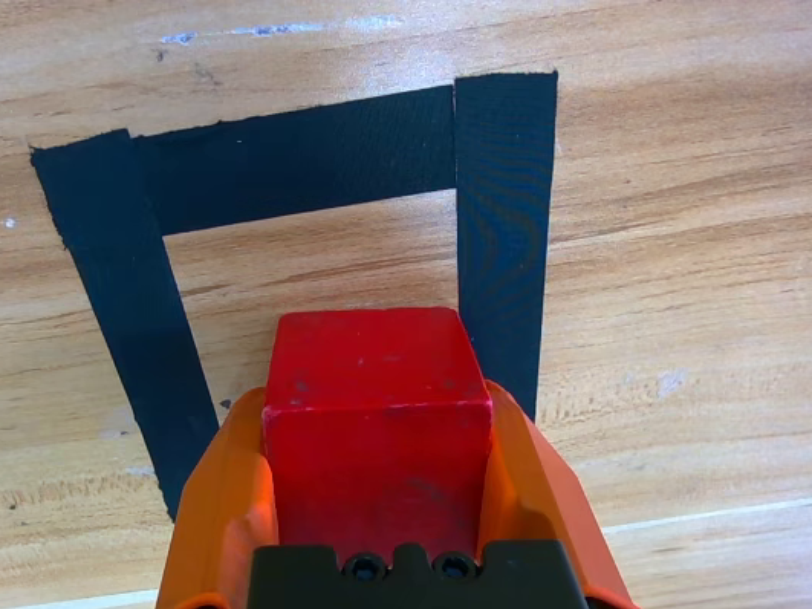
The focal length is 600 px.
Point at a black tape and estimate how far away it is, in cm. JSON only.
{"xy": [505, 110], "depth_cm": 11.7}
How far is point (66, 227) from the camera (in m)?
0.12
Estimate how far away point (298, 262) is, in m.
0.13
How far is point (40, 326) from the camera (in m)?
0.14
